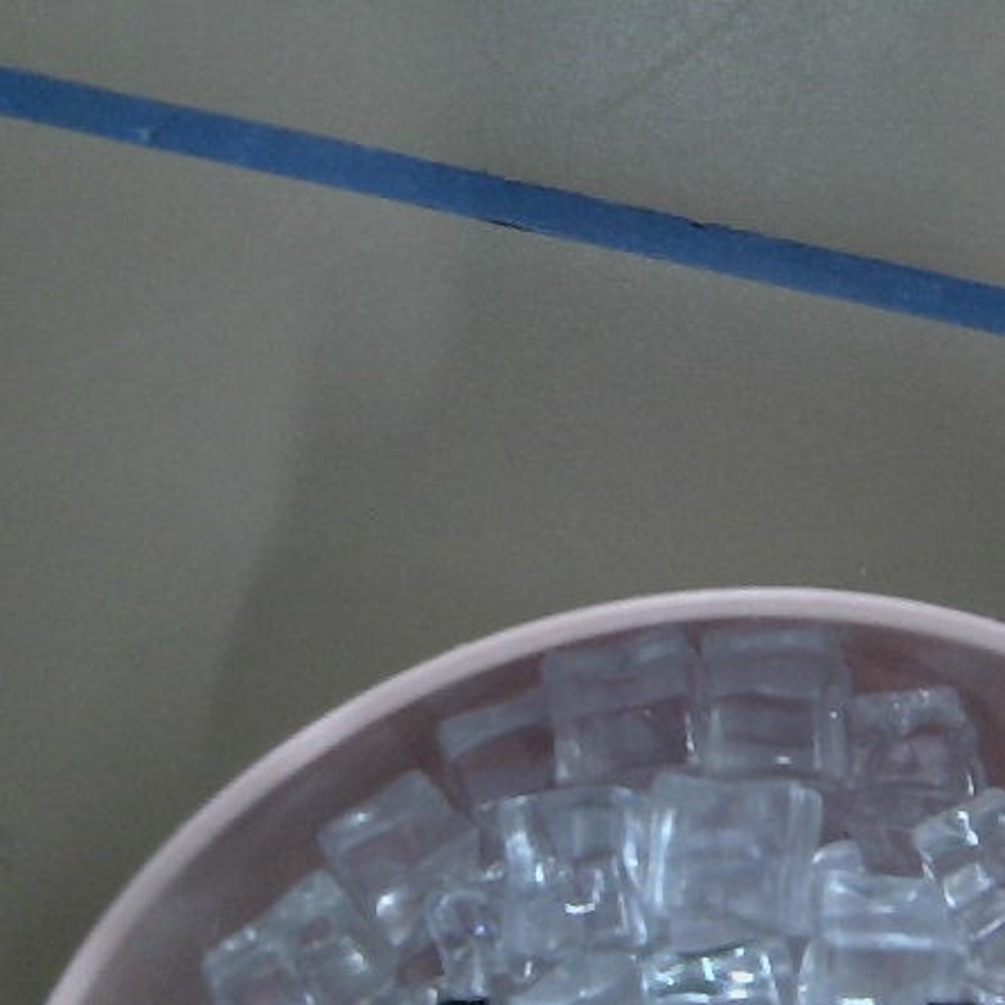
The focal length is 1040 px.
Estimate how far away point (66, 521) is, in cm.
22.3
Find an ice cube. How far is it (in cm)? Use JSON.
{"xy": [390, 848], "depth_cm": 18.3}
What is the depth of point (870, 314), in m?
0.228
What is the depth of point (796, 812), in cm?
16.9
